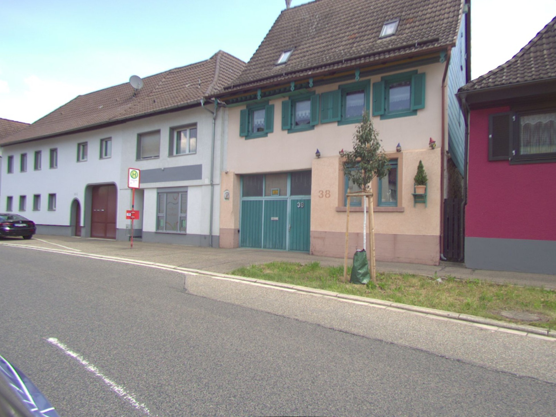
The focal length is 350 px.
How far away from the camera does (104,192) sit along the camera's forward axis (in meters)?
19.8

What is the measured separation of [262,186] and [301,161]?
2131mm

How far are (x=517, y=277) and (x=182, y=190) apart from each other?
1279 centimetres

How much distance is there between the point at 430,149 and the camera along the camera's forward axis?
9601mm

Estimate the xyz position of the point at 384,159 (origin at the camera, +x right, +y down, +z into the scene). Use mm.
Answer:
(2209, -985, 7084)

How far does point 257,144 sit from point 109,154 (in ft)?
34.7

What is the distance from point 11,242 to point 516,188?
21465mm

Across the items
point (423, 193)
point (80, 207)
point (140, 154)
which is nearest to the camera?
point (423, 193)

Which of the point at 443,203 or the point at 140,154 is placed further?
the point at 140,154

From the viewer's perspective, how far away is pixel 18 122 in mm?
30083

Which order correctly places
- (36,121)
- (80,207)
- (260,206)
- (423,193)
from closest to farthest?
(423,193) < (260,206) < (80,207) < (36,121)

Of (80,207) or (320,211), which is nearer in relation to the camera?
(320,211)

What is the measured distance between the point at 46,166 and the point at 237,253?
692 inches

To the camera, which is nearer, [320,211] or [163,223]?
[320,211]

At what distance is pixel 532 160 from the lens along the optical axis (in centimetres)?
821

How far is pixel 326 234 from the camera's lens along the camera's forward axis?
11.4 m

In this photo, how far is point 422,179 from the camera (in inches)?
372

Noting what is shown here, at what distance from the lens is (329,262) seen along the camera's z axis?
951cm

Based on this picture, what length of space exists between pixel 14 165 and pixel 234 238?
20.4m

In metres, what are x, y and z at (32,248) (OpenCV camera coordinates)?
(-10.12, 1.60, 14.79)

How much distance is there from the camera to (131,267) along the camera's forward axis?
9.46 meters

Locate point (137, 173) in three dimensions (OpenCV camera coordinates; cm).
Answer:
(-562, -136, 1413)

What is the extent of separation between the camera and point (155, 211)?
1675 centimetres
